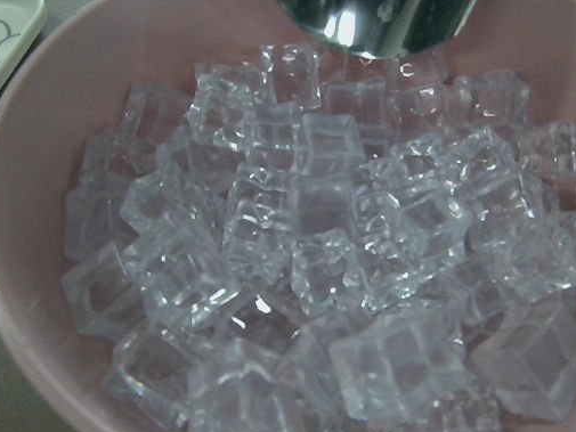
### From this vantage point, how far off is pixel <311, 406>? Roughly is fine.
0.13 metres from the camera.

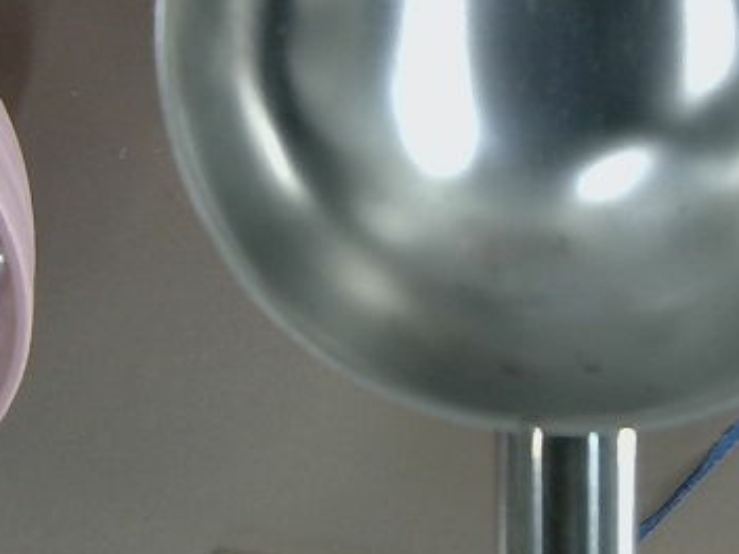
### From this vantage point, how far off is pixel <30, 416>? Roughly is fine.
0.43 metres from the camera.

